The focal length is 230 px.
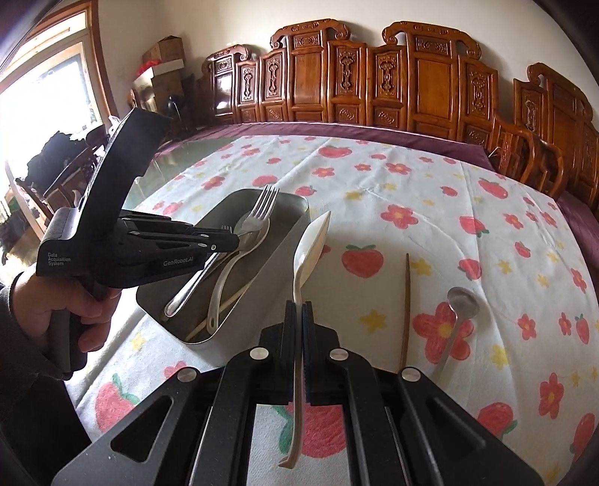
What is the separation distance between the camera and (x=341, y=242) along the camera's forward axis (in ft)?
0.940

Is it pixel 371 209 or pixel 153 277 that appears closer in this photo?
pixel 153 277

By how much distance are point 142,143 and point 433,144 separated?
1042 mm

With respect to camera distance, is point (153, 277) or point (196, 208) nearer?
point (153, 277)

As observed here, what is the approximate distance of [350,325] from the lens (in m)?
0.206

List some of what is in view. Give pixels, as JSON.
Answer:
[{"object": "overexposed window", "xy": [41, 112]}]

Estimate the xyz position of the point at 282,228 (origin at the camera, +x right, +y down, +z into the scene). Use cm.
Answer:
(-2.2, -3.3, 31.5)

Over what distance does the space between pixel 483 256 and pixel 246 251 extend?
308 mm

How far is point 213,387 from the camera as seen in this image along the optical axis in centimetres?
6.7

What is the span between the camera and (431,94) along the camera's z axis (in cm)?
78.1

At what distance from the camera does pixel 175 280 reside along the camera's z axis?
24.4cm

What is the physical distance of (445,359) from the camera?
0.163m

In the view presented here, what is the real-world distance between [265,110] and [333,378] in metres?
1.570

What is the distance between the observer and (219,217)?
0.294m

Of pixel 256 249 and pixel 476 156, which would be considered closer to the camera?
pixel 256 249

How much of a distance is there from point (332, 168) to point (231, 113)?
1417 millimetres

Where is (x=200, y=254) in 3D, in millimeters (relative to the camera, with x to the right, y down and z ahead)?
(-64, 1, 140)

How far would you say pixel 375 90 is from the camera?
0.916 metres
